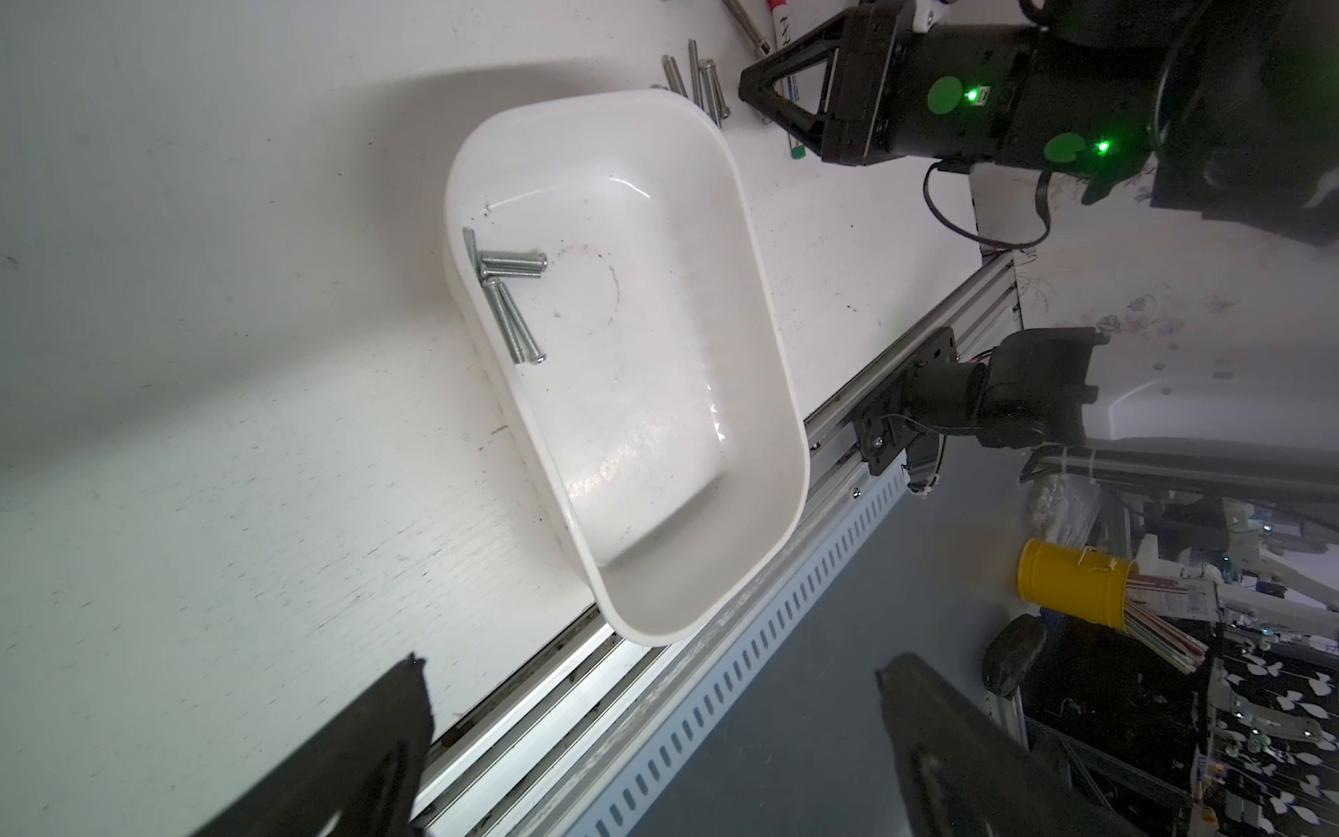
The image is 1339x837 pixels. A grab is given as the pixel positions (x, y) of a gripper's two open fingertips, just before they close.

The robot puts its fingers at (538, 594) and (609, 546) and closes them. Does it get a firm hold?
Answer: No

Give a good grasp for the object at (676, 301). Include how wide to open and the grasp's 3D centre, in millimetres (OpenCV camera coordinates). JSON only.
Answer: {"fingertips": [[499, 508], [578, 465]], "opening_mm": 44, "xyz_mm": [-62, 34, 236]}

